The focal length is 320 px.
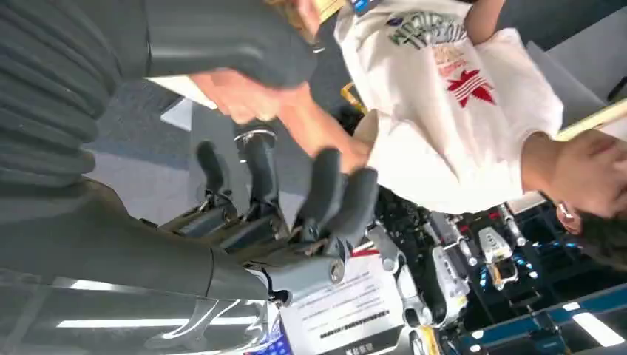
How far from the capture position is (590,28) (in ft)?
7.56

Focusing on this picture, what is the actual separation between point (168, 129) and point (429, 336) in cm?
180.4

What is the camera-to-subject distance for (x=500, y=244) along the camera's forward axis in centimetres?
353.2

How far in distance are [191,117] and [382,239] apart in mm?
1202

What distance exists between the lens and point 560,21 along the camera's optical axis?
7.325 ft

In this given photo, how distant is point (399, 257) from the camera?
168.4 cm

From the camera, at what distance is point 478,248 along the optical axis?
377.6 cm

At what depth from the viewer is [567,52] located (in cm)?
234.3

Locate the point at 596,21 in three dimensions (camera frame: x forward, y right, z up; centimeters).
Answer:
(233.9, 207.9, 117.3)

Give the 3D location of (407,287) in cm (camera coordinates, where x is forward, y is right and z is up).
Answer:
(165.2, 48.6, -55.5)

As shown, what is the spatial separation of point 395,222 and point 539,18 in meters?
1.74

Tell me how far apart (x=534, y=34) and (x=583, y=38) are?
362mm

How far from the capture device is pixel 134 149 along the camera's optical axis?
5.883 ft

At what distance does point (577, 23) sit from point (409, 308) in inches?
93.98

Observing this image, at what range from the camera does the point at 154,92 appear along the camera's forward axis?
148.5 centimetres

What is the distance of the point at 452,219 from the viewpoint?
3.90 meters

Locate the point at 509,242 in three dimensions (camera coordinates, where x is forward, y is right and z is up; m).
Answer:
(3.604, 2.214, -0.705)

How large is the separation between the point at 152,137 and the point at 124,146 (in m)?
0.17
